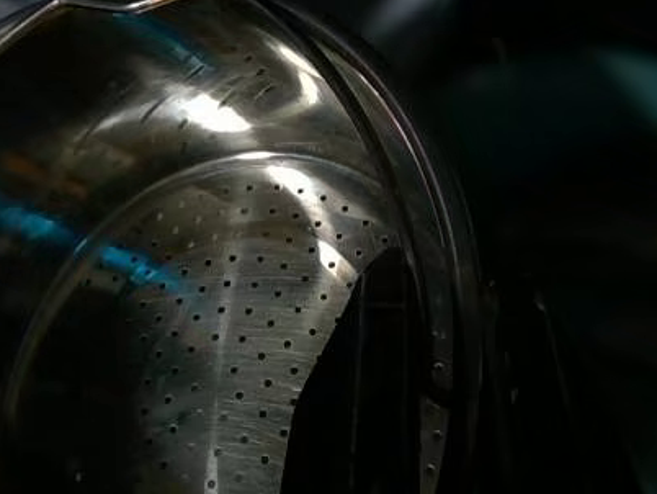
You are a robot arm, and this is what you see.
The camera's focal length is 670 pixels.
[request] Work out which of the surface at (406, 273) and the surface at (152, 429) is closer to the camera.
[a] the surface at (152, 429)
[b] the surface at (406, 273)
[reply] b
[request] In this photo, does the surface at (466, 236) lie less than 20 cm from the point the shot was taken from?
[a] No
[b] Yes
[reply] b
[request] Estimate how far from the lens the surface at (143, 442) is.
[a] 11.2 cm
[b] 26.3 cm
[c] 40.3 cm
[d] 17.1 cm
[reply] d
